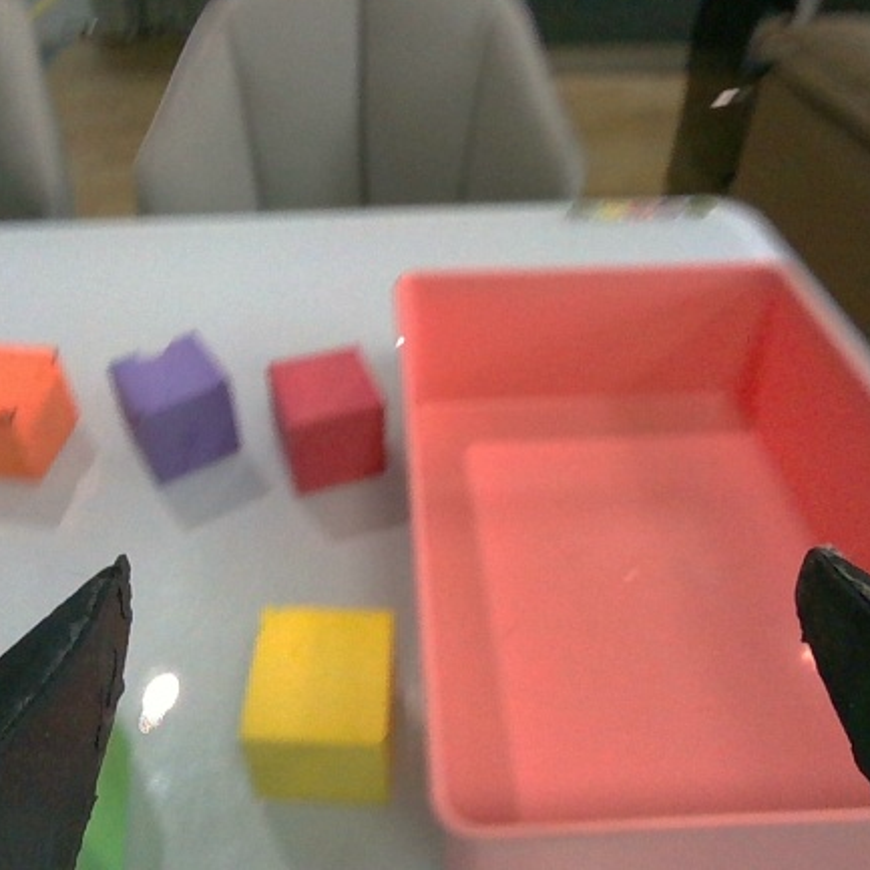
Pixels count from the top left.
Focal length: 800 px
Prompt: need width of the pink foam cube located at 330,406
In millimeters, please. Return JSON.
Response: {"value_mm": 62}

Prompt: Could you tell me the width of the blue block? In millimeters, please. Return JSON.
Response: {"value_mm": 65}

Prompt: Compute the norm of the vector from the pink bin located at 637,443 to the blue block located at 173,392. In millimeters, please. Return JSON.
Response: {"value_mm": 298}

